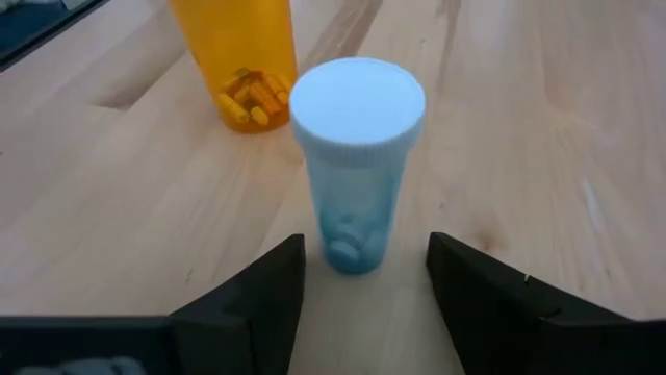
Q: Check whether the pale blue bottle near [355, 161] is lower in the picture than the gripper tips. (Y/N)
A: N
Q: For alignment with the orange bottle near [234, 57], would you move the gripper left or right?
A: Left
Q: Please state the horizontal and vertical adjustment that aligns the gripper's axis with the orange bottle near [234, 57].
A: Left: 4.6 centimetres / up: 5.8 centimetres
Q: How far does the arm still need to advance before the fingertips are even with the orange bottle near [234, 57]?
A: 3.1 centimetres
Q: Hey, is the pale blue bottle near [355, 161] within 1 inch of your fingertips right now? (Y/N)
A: N
